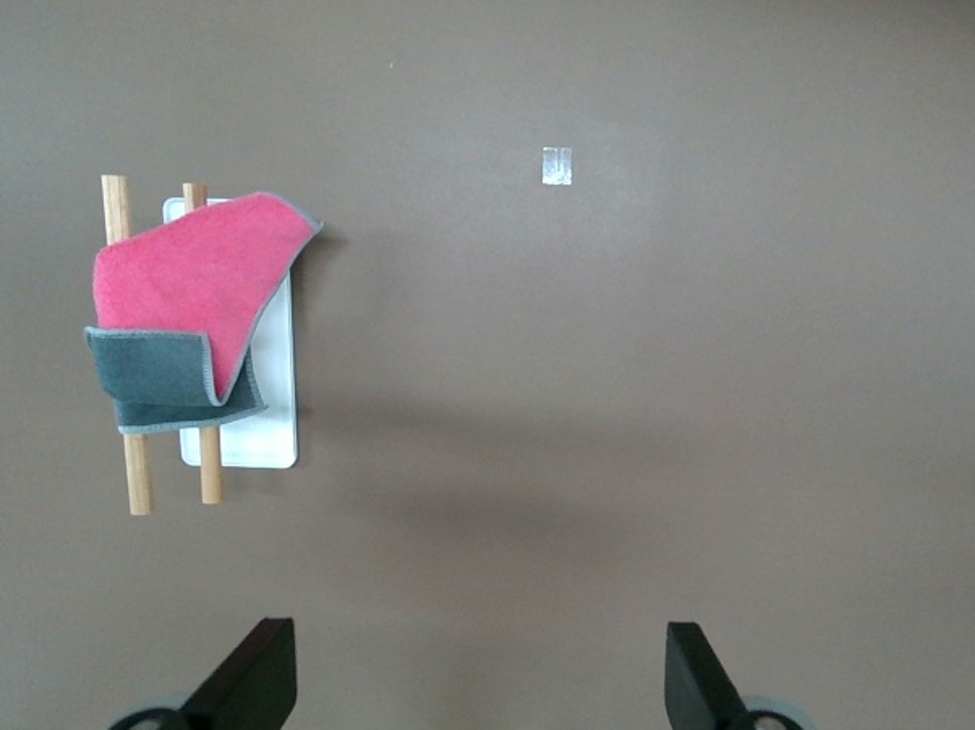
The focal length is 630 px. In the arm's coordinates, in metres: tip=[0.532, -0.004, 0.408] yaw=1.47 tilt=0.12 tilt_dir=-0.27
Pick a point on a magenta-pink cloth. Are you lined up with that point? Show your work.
Magenta-pink cloth: at (206, 271)
Spot straight below the gripper: (521, 367)
Offset right in the picture ≈ -0.224 m
Offset up in the picture ≈ 0.092 m
Picture right, in the arm's axes = (cos(yaw), sin(yaw)) = (cos(1.47), sin(1.47)) = (0.101, 0.995)
Picture up, in the arm's axes = (-sin(yaw), cos(yaw)) = (-0.995, 0.101)
Move = offset right · picture right + offset up · picture up = -0.224 · (0.101, 0.995) + 0.092 · (-0.995, 0.101) = (-0.114, -0.214) m
New position = tip + move = (0.532, -0.004) + (-0.114, -0.214) = (0.418, -0.218) m
Distance to move = √((-0.114)² + (-0.214)²) = 0.242 m
Lined up (within 0.02 m)? 0.242 ≥ 0.02, so no
